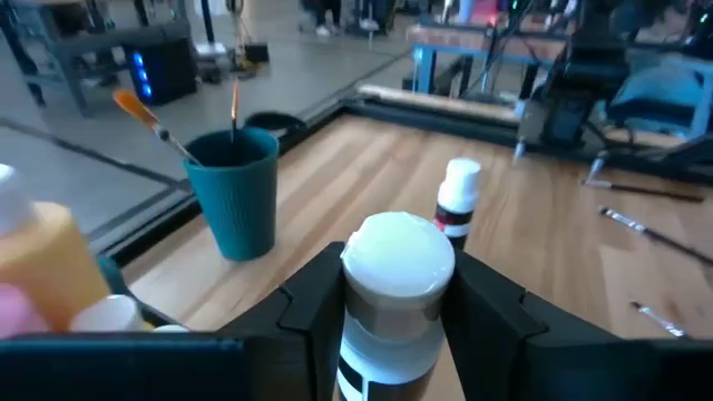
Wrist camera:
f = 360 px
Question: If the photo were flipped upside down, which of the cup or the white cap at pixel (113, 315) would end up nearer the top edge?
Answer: the white cap

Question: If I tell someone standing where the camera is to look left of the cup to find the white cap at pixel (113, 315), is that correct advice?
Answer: yes

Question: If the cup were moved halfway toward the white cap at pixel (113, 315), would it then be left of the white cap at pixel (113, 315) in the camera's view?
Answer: no

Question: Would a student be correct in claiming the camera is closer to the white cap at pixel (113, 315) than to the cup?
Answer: yes

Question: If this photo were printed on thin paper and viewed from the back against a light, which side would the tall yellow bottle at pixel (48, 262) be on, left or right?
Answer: right

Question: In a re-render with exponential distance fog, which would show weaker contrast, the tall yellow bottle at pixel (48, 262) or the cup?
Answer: the cup

